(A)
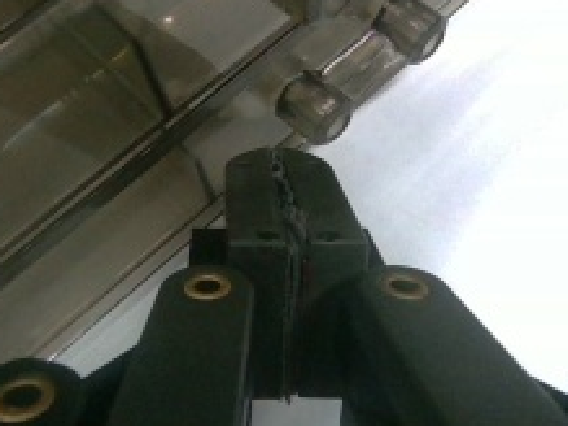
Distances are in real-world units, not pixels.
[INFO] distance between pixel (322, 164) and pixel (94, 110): 4 centimeters
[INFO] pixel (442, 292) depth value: 7 centimeters
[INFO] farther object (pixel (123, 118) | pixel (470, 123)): pixel (470, 123)
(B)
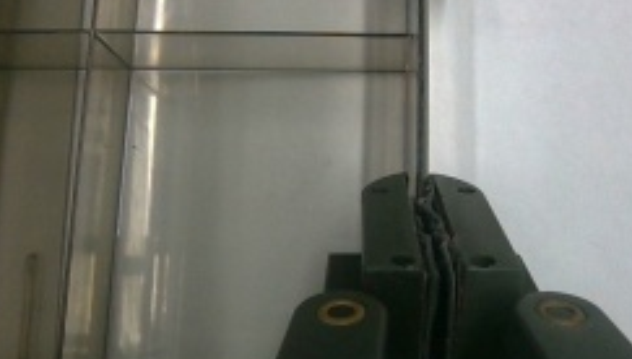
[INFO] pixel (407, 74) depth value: 13 centimeters
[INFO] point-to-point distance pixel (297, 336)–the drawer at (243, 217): 6 centimeters
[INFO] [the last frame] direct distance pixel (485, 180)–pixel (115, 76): 9 centimeters
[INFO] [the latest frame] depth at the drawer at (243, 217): 13 centimeters
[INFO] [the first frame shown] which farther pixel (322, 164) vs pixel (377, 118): pixel (377, 118)
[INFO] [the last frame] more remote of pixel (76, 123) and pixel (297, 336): pixel (76, 123)
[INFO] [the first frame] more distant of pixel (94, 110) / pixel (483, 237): pixel (483, 237)
